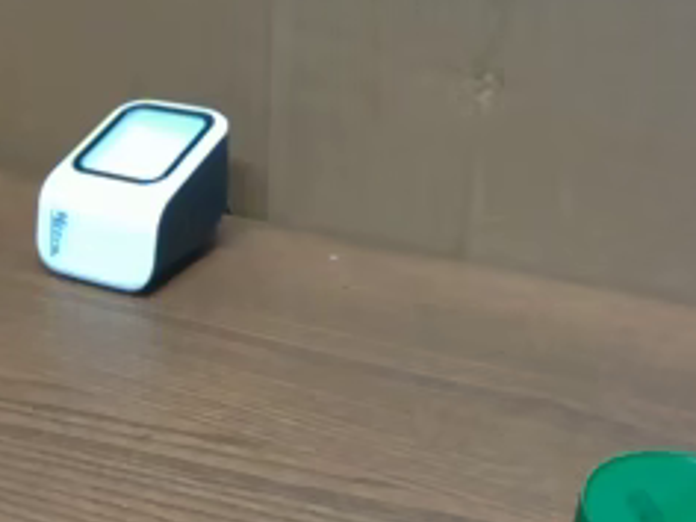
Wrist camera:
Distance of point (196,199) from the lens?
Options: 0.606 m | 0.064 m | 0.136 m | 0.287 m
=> 0.606 m
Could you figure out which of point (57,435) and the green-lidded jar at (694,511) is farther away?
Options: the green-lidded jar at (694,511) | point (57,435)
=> point (57,435)
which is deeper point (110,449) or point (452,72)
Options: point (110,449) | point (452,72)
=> point (452,72)
